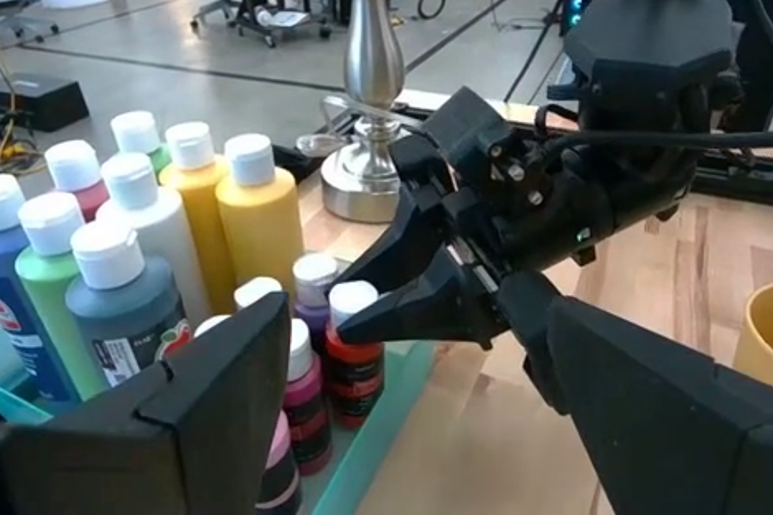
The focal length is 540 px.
What forward distance along the gripper's axis separates the fingertips from the yellow cup @ column 772, row 309 in cm? Number only.
14.7
Along the direction of approach, how far does the red bottle @ column 73, row 162 lie ahead of the tips in cm? Number only.
21.3
How far sideways must you move the gripper to be aligned with the yellow cup @ column 772, row 309 in cm? Number only. Count right as positive.
19.7
